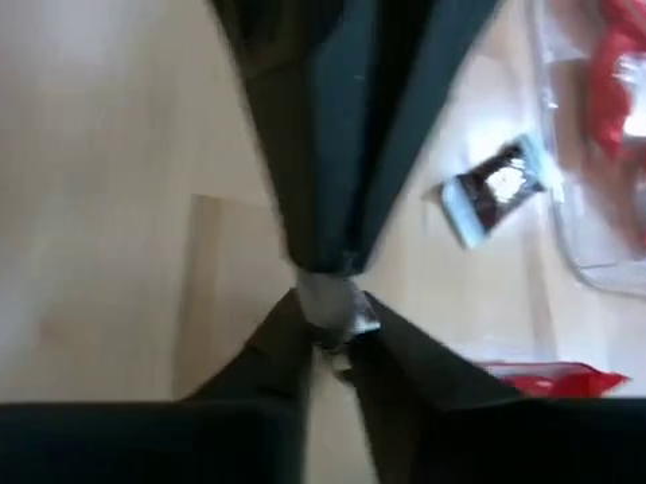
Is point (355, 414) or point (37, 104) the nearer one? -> point (37, 104)
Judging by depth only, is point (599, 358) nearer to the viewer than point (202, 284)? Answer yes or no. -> no
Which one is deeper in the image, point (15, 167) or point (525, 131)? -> point (525, 131)
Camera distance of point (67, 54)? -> 13.3 cm
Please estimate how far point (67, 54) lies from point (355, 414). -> 15.2 cm
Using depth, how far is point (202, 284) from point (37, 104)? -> 7.3 cm
